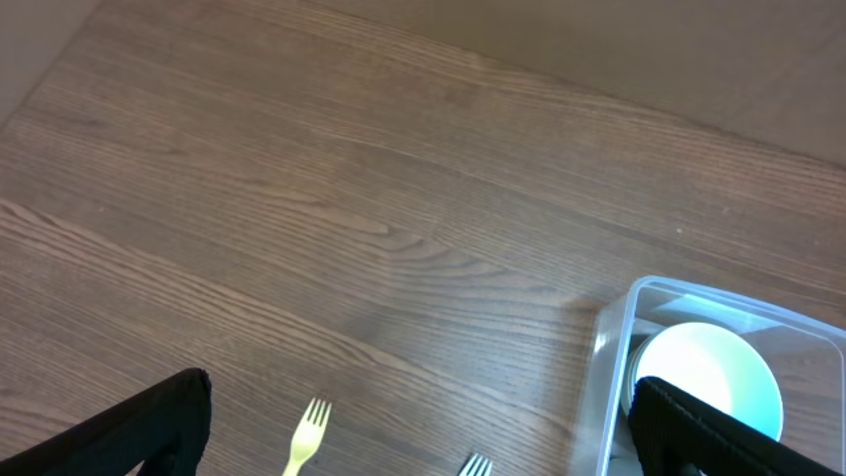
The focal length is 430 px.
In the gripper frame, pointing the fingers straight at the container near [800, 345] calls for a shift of 321 mm right and 169 mm down.
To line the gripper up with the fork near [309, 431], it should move 107 mm left and 264 mm down.
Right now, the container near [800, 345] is 423 mm from the gripper tips.
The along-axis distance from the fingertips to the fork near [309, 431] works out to 207 mm.
